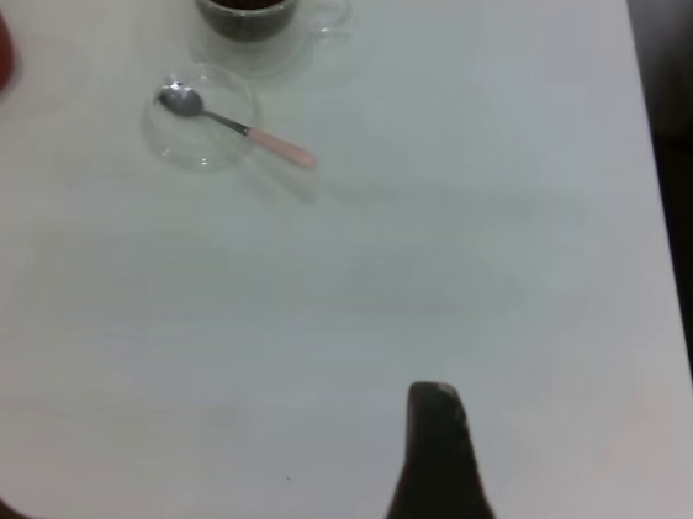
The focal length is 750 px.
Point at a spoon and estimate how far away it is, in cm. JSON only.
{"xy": [180, 99], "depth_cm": 55.7}
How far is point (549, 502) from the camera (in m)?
0.44
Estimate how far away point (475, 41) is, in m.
0.60
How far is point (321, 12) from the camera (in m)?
0.61
